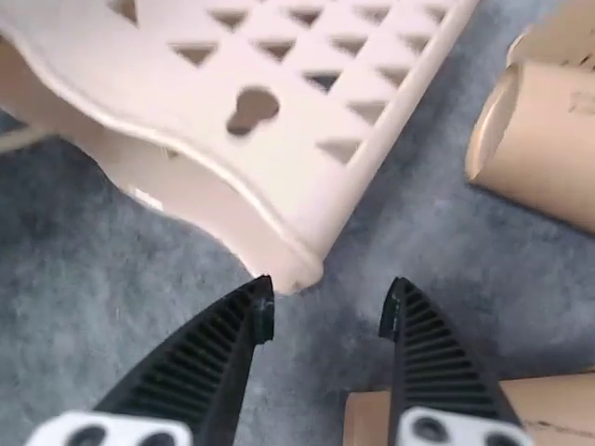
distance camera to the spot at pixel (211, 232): 17.4 centimeters
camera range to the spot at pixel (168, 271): 16.8 centimeters
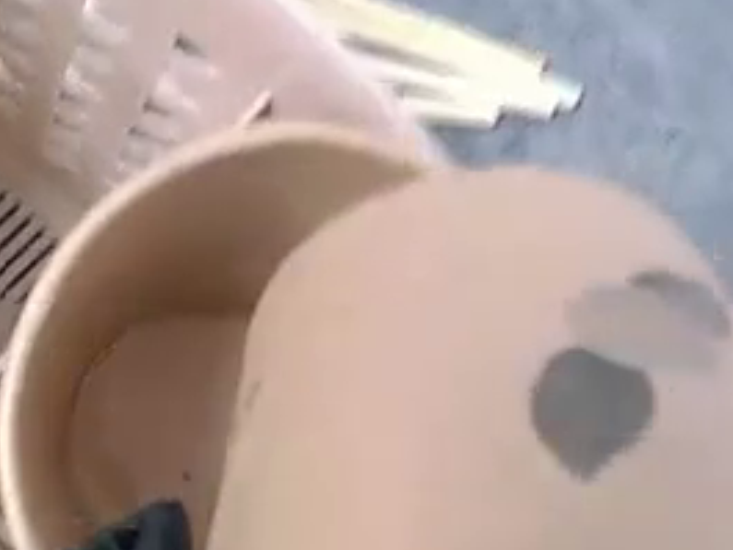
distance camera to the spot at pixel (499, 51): 35.2 centimeters
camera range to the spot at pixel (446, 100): 34.4 centimeters
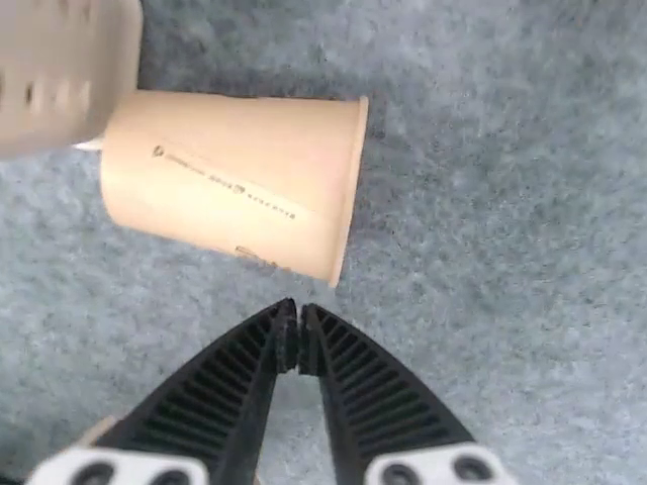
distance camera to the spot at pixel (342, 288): 23.2 centimeters
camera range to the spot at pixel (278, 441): 25.1 centimeters
